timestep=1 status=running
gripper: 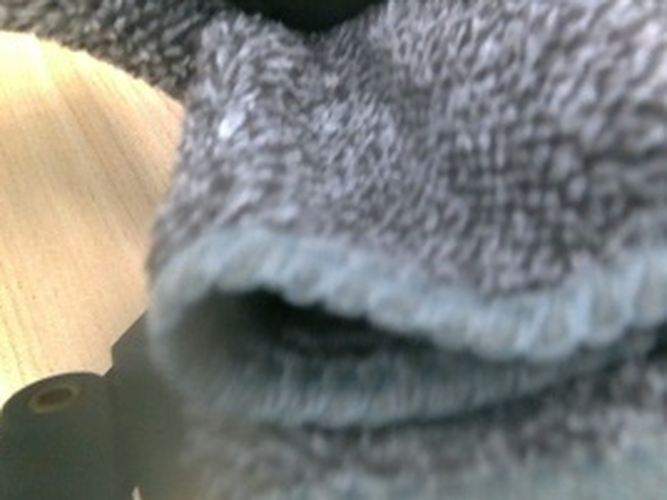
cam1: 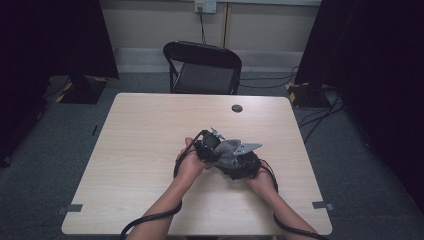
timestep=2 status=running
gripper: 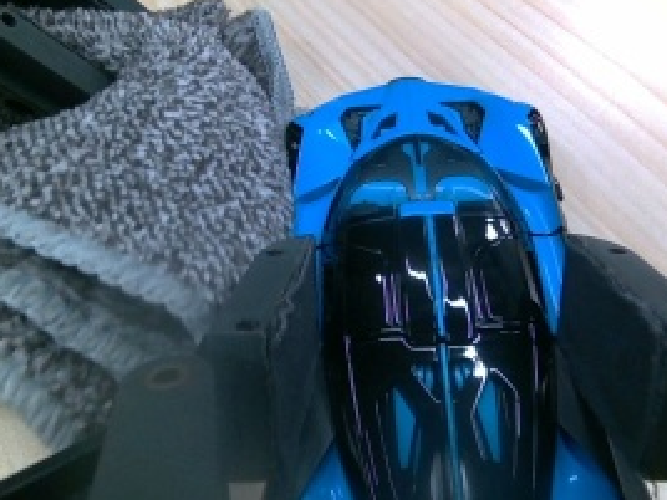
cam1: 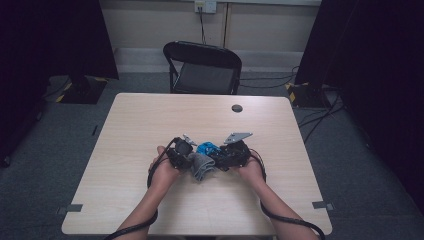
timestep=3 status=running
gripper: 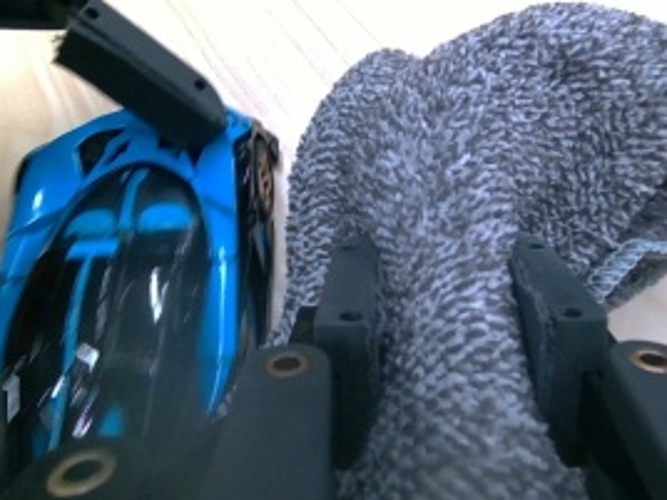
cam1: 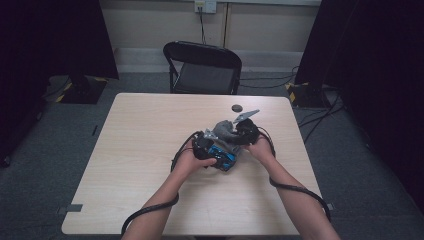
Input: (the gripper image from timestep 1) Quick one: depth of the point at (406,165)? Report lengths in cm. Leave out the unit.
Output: 6.3
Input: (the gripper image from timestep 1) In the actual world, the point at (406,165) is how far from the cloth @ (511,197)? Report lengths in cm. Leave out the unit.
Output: 1.4
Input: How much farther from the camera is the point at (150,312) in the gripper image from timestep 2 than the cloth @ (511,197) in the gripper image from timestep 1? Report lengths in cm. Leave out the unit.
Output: 4.7
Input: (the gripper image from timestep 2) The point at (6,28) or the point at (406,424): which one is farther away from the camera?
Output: point at (6,28)
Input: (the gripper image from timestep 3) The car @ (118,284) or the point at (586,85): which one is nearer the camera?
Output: point at (586,85)
